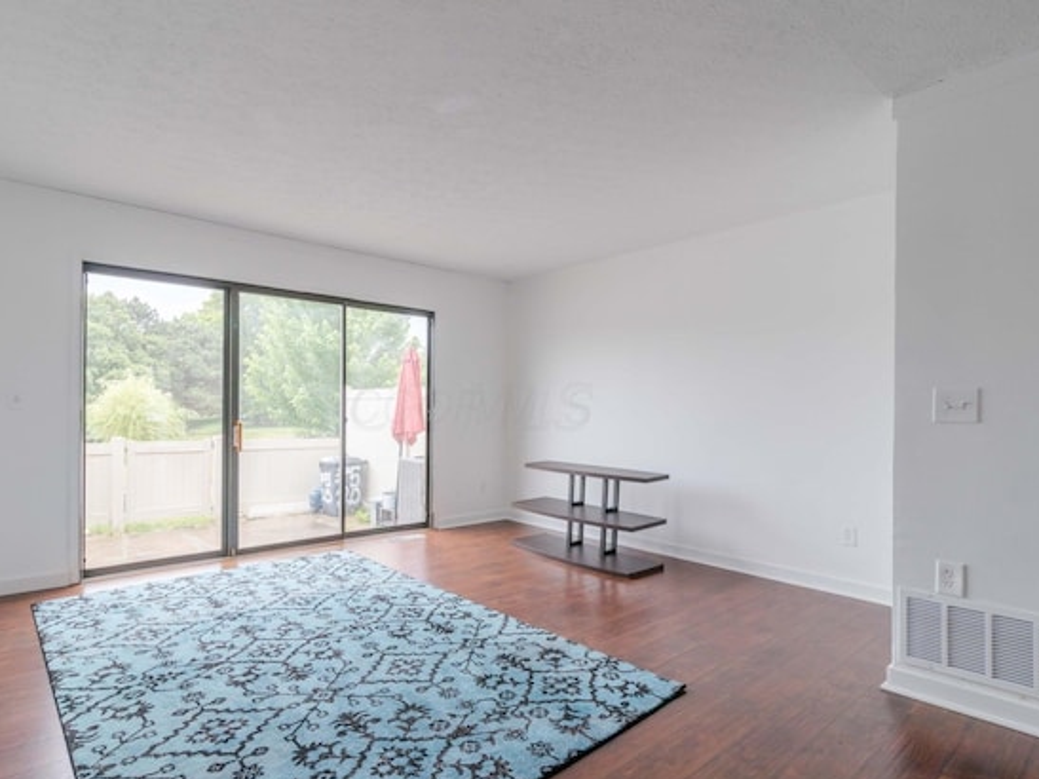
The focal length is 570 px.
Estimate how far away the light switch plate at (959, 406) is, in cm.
240.2
